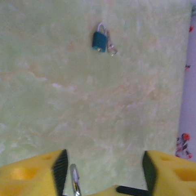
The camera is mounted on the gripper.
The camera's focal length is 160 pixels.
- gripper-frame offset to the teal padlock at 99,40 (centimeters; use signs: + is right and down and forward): (-1, -3, 19)
